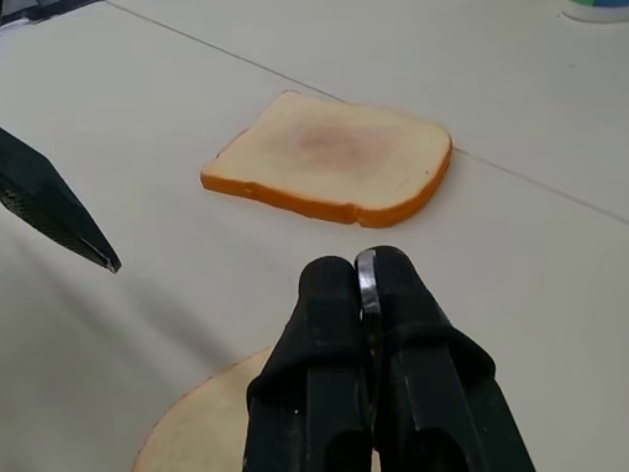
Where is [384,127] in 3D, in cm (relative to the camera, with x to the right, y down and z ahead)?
(4.4, -6.8, 31.0)

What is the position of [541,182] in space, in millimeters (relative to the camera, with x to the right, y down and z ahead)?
(130, -31, 282)

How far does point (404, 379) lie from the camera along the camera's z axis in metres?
0.062

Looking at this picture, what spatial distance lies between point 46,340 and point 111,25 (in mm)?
414

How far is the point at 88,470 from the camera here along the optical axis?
0.188 m

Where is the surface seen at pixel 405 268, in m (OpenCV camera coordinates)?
(0.016, 0.006, 0.086)

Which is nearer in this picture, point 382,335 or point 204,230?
point 382,335

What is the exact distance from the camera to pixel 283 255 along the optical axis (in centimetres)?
25.9

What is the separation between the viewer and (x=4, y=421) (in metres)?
0.204

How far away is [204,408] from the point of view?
0.197 m

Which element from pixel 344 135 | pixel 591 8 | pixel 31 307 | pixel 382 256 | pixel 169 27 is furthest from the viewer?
pixel 169 27

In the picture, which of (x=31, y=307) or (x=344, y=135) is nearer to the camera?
(x=31, y=307)

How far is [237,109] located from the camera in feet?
1.216

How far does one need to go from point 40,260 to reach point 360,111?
0.217 m

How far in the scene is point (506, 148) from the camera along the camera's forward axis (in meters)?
0.307

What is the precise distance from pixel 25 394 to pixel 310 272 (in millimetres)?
189

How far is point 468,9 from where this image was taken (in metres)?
0.463

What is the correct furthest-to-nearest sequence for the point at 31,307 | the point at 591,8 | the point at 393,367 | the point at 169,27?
the point at 169,27 → the point at 591,8 → the point at 31,307 → the point at 393,367

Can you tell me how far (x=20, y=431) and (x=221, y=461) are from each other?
0.091 m

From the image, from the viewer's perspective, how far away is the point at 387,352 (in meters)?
0.069

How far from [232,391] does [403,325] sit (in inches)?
5.79

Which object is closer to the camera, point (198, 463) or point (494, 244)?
point (198, 463)
